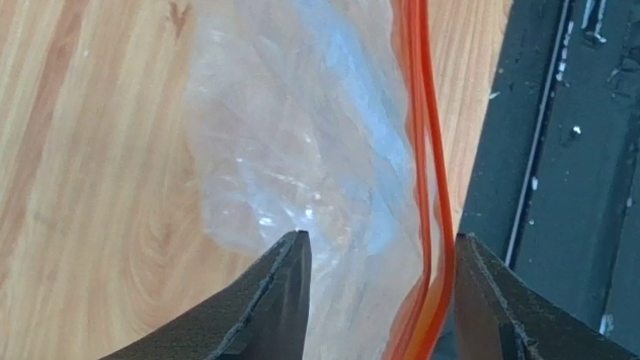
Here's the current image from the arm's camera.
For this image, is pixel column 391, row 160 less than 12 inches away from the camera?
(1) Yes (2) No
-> 1
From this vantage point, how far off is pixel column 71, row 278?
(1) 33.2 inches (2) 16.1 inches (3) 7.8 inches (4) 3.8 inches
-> 2
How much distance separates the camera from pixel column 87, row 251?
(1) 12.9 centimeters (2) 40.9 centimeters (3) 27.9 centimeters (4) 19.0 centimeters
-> 2
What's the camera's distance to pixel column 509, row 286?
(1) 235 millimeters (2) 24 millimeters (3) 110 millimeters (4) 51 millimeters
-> 3
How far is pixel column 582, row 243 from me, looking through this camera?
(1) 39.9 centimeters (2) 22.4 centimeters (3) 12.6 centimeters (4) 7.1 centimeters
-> 1
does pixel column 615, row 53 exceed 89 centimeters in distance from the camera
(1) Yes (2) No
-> 2
